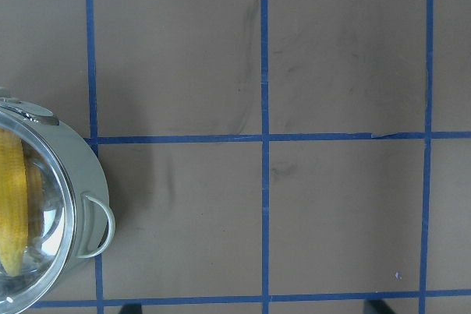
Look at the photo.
Left or right of the claw is the corn located at (0, 161)?

Left

How far ahead of the fingertips, along the gripper's axis, is the pot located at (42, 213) (metres)?

0.295 m

Looking at the image, is the pot situated on the gripper's left or right?

Left

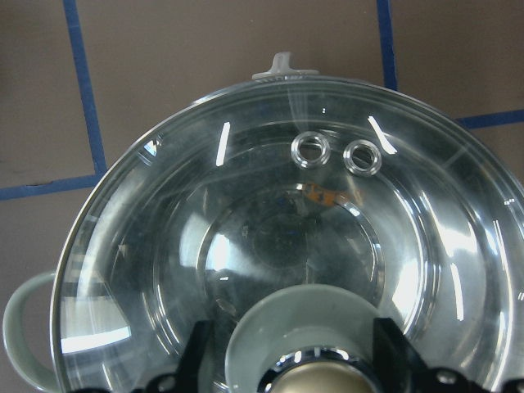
How far ahead of the fingertips, along the gripper's axis, is the pot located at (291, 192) (metres)?

0.091 m

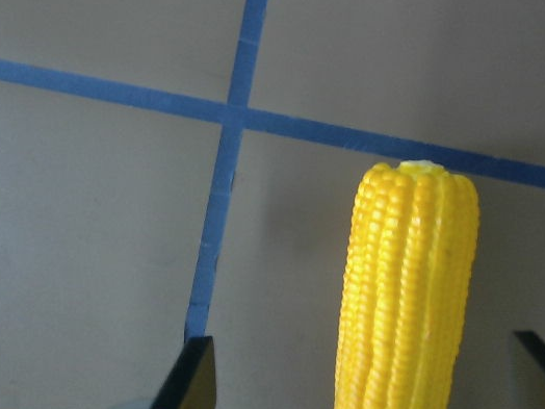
How far ahead of the fingertips, along the gripper's axis, is the corn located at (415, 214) (metres)?

0.028 m

